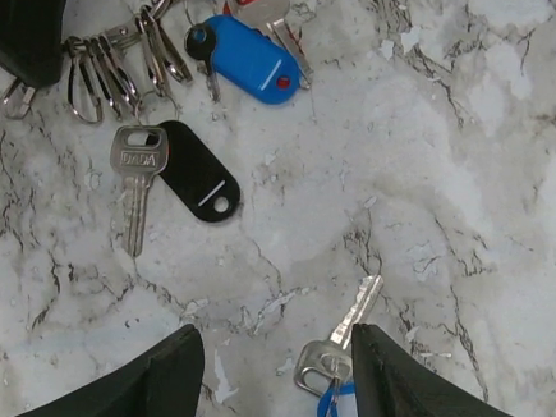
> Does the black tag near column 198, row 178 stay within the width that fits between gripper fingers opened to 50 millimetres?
yes
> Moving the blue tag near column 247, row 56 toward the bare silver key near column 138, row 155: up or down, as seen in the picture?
down
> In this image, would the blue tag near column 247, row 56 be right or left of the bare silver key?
right
